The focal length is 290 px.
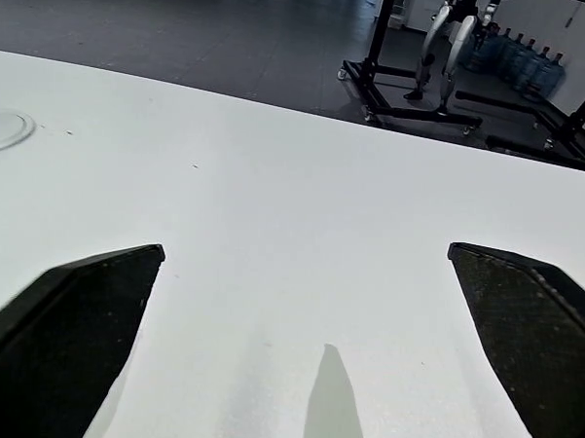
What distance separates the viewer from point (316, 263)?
17.4 centimetres

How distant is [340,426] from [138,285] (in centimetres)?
9.5

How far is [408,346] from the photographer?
14.4 centimetres

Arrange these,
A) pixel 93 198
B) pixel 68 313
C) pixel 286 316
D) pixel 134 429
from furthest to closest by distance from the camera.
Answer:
pixel 93 198
pixel 286 316
pixel 134 429
pixel 68 313

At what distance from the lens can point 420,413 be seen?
4.81 inches

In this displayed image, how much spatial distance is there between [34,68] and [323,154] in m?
0.288

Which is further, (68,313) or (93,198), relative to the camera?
(93,198)

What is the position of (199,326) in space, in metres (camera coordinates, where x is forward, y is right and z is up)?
(0.136, -0.043, -0.050)

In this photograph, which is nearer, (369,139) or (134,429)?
(134,429)

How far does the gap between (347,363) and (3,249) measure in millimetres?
180

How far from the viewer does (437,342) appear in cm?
14.8

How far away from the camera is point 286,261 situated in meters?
0.172

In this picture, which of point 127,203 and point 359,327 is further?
point 127,203

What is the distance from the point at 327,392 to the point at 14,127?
0.280 meters

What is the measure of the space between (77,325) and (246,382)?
0.079 meters

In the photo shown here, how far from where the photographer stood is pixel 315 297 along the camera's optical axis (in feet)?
0.516

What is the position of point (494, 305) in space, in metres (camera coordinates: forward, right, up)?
(0.075, 0.053, -0.022)

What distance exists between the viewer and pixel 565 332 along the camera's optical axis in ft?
0.178

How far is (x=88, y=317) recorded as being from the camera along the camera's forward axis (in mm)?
67

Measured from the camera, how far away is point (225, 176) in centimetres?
22.0

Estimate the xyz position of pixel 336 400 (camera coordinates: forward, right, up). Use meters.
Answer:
(0.122, 0.019, -0.077)

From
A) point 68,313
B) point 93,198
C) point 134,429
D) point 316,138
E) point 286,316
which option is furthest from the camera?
point 316,138

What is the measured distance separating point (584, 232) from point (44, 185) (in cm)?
40.1
